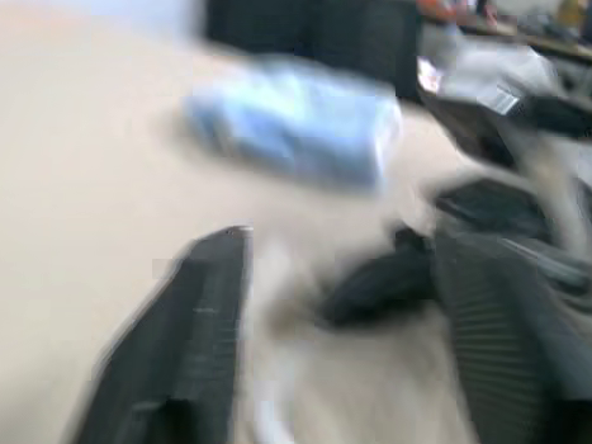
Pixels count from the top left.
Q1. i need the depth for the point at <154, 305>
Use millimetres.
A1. about 75 mm

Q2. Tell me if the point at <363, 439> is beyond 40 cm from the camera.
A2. nope

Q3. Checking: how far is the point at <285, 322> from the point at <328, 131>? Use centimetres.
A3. about 17.6 cm

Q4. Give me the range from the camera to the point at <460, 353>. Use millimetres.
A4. about 89 mm

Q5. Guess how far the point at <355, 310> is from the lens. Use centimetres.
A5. about 19.8 cm

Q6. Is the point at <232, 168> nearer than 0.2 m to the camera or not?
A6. nope

